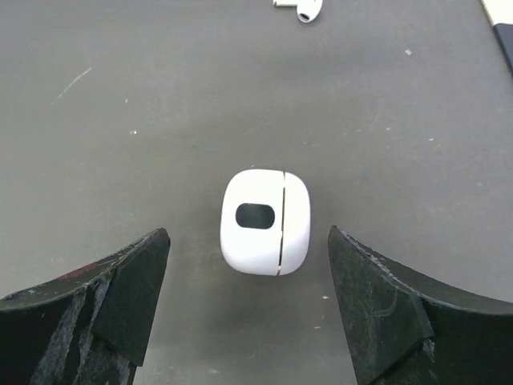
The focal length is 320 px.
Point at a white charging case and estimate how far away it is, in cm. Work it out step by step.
Pixel: (266, 204)
Opposite edges: (262, 275), (269, 170)
Size in the image = sqrt((269 - 262)**2 + (275 - 170)**2) = 105 px
Real size ~ 5.2 cm
Depth = focal length * real size / size in the image = 320 * 5.2 / 105 = 15.8 cm
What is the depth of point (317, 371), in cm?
15.7
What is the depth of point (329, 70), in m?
0.202
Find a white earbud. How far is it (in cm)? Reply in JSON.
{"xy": [305, 15], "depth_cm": 20.8}
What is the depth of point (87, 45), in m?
0.195
